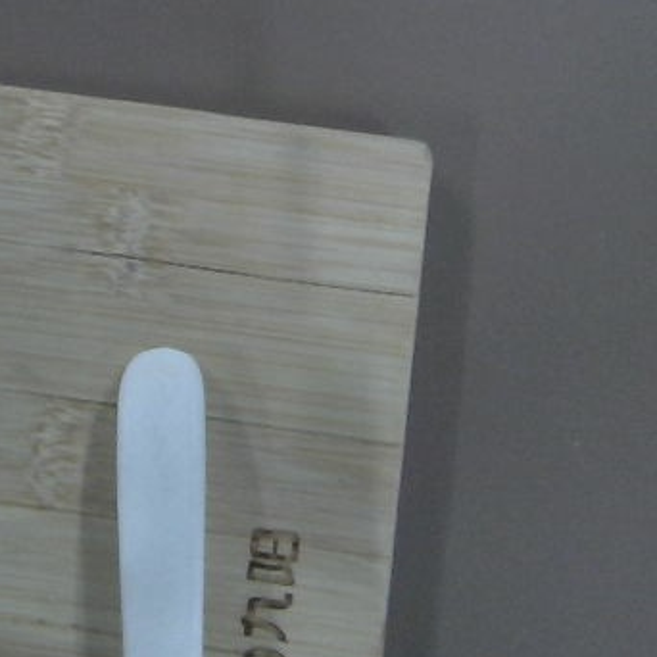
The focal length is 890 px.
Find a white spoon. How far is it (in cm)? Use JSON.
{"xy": [164, 387], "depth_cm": 17.1}
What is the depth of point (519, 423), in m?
0.201
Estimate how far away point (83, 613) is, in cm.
18.1
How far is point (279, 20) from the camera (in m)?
0.211
